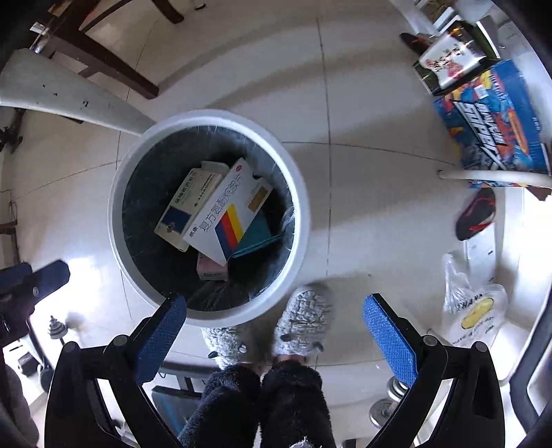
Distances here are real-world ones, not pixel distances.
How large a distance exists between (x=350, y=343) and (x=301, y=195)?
0.497 m

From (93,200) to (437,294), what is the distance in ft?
3.654

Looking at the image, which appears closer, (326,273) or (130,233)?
(130,233)

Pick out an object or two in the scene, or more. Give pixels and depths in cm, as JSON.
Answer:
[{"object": "bin", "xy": [207, 314], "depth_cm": 23.7}, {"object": "striped box", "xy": [226, 214], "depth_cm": 28.4}, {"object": "blue-patch box", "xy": [188, 203], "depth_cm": 28.4}]

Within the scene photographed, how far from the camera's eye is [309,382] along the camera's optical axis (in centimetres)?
35.7

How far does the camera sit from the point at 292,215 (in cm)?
22.4

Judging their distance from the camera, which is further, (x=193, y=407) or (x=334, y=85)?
(x=193, y=407)

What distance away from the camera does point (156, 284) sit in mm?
249

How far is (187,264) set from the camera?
0.314m

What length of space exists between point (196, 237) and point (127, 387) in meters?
0.231

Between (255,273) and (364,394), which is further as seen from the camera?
(364,394)

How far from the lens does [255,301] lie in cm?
22.8

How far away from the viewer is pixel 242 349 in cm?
43.1

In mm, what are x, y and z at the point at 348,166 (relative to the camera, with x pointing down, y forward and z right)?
(-156, 449, 170)

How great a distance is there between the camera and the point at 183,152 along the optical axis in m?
0.260

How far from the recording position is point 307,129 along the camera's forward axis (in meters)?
0.443

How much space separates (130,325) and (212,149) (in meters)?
0.648

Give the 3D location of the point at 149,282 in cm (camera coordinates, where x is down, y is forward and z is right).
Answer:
(6.4, 24.1, -16.5)
